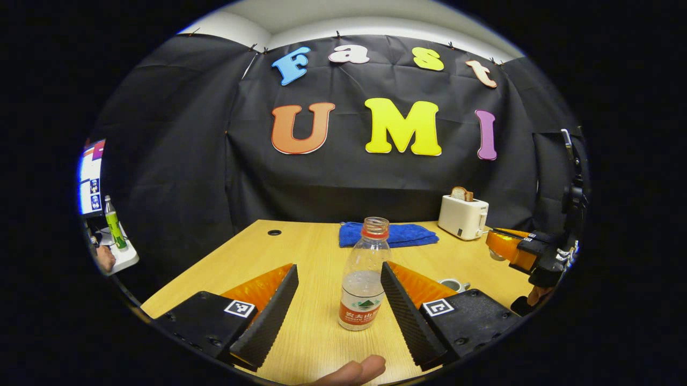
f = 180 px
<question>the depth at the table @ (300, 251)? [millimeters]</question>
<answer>461 millimeters.</answer>
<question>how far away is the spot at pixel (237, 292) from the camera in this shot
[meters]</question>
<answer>0.081 meters.</answer>
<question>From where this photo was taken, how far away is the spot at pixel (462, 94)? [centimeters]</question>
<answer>58.0 centimeters.</answer>
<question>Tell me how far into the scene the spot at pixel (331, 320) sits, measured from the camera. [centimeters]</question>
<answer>20.9 centimeters.</answer>
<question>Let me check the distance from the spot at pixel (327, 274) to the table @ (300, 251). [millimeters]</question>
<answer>141 millimeters.</answer>
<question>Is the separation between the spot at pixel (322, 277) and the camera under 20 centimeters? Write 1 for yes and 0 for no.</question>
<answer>0</answer>
